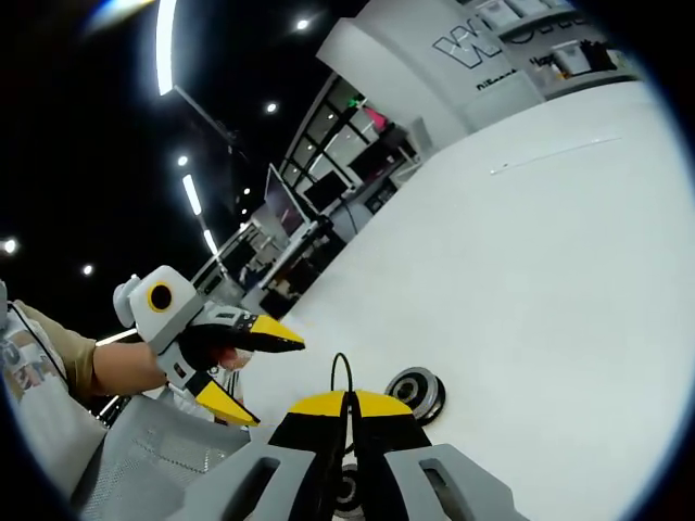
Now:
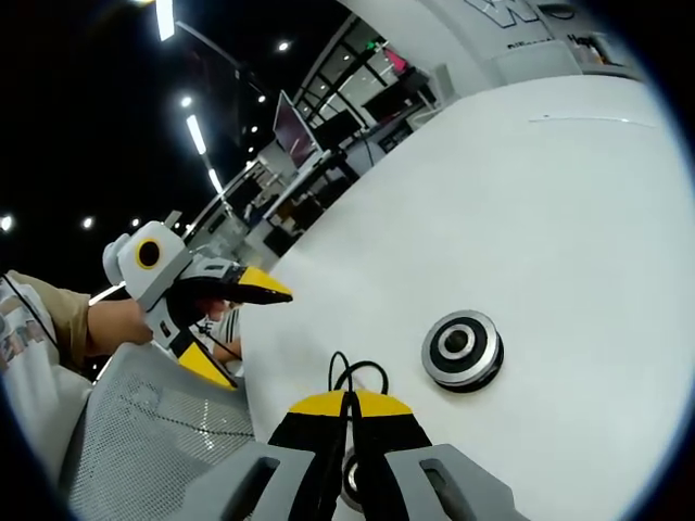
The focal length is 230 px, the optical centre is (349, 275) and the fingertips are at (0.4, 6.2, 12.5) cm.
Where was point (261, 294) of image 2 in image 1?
[273, 343]
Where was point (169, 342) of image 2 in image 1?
[185, 382]
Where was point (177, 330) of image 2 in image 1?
[193, 371]
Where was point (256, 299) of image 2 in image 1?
[268, 347]
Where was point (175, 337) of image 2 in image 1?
[191, 377]
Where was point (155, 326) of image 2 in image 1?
[169, 368]
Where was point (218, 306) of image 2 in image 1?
[230, 354]
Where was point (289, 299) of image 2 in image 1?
[301, 346]
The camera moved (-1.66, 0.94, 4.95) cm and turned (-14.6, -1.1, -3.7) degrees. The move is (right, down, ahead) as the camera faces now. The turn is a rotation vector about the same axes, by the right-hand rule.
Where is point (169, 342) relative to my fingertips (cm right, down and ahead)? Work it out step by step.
Match in image 1: (185, 382)
Lens distortion: too large to triangulate
Depth by eye: about 13.3 cm
Right of the camera: about -14.0 cm
Down from the camera: about 5.2 cm
Offset = (right, down, depth) - fingertips = (-14.0, 5.2, 13.3) - (0.4, 6.2, 12.5) = (-14.4, -1.0, 0.8) cm
Would closing now pinch that exact spot? no
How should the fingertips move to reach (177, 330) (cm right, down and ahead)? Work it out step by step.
Match in image 1: (193, 371)
Lens distortion: too large to triangulate
Depth by eye: about 14.1 cm
Right of the camera: about -13.6 cm
Down from the camera: about 4.3 cm
Offset = (right, down, depth) - fingertips = (-13.6, 4.3, 14.1) - (0.4, 6.2, 12.5) = (-14.0, -1.9, 1.6) cm
Would closing now pinch that exact spot? no
